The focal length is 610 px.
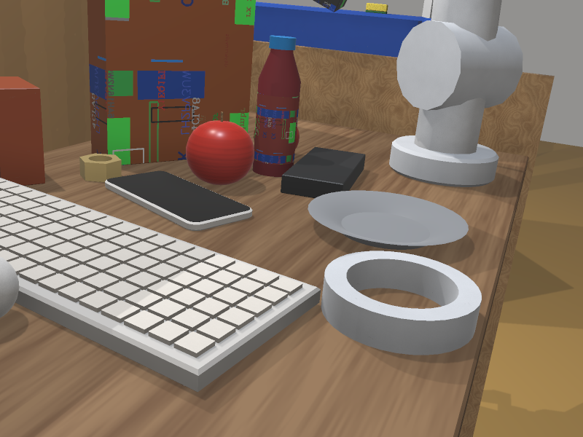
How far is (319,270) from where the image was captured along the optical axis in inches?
18.86

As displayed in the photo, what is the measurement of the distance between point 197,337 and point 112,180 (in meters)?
0.332

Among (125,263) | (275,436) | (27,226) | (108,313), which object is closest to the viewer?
(275,436)

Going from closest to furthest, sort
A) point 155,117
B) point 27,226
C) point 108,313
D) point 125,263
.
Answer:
1. point 108,313
2. point 125,263
3. point 27,226
4. point 155,117

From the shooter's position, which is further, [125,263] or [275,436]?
[125,263]

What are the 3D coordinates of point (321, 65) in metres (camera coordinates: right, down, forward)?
(0.051, -0.259, 1.031)

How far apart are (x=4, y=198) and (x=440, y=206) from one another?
1.327 ft

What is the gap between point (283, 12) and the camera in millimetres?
2064

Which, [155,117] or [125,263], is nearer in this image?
[125,263]

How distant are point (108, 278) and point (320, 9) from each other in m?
1.600

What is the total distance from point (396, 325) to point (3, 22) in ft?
2.904

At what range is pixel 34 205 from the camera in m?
0.515

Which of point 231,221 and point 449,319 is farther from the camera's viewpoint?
point 231,221

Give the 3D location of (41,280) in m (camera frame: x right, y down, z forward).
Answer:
(-0.159, 0.040, 0.388)

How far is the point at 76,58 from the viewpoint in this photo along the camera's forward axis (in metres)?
1.140

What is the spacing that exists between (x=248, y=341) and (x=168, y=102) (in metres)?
0.437

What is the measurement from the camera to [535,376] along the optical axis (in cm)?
156.1

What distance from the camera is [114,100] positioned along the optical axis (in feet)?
2.224

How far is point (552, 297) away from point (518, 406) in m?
0.690

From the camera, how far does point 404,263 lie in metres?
0.451

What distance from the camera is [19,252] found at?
42.5 centimetres

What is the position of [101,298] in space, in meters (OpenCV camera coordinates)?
(-0.116, 0.049, 0.372)

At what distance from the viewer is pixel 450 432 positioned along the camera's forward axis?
307mm
